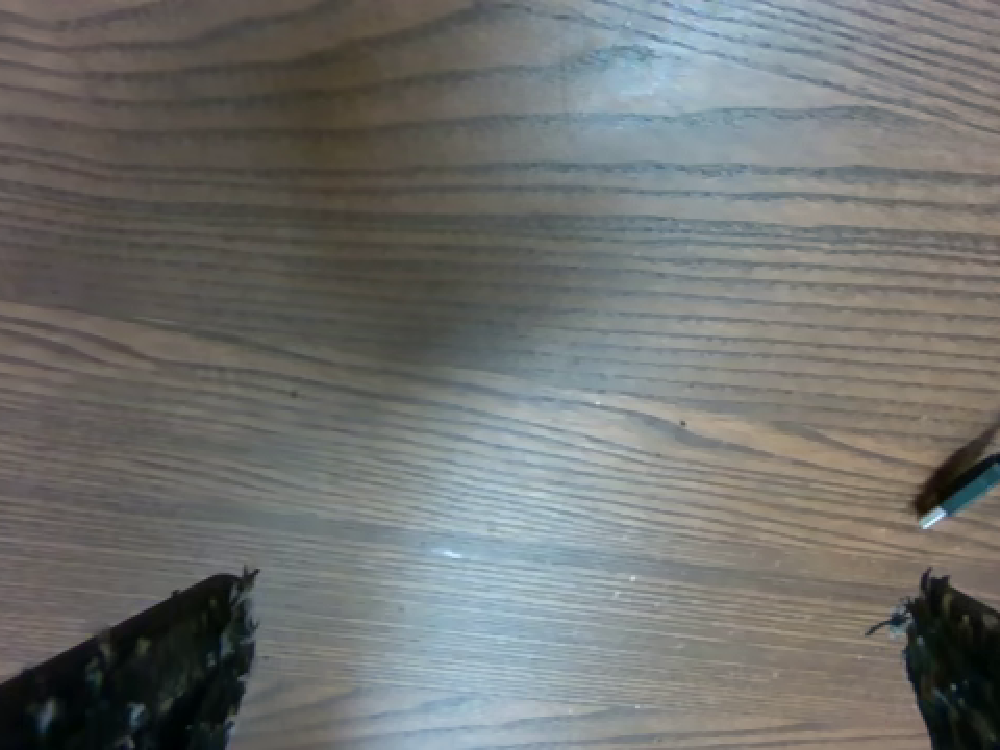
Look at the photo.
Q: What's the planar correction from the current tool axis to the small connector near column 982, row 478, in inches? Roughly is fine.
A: Right: 7 in, then down: 4 in.
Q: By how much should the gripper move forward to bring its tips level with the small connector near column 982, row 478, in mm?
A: About 168 mm.
